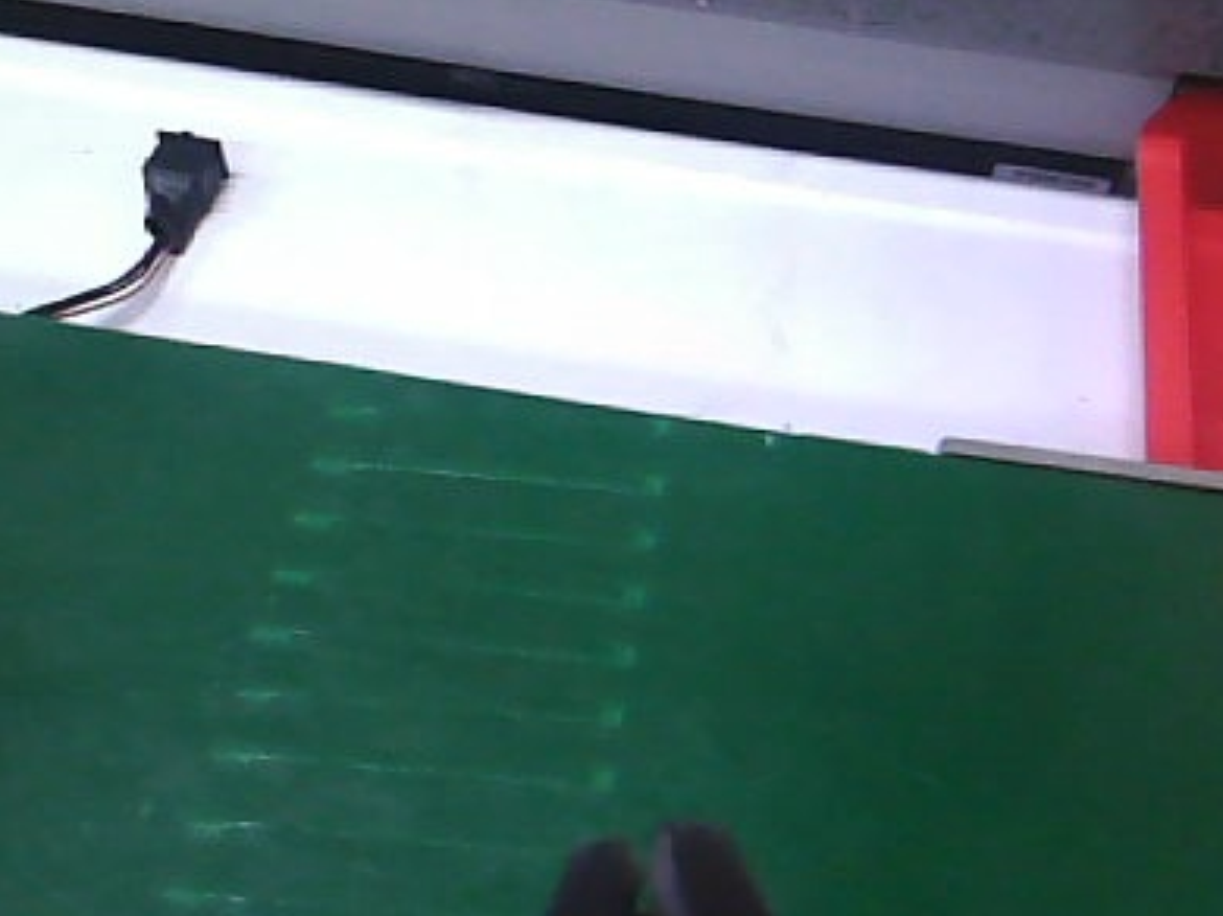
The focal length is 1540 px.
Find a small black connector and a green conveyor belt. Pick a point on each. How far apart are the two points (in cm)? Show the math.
Small black connector: pixel (189, 164), depth: about 48.4 cm
Green conveyor belt: pixel (230, 666), depth: about 31.9 cm
Difference across the image: about 15.3 cm
Depth difference = 48.4 - 31.9 = 16.5 cm
Total distance = sqrt(difference across the image^2 + depth difference^2) = sqrt(15.3^2 + 16.5^2) = 22.5 cm
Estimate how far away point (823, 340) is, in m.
0.472
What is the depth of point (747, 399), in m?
0.457
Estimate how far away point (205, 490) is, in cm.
34.3
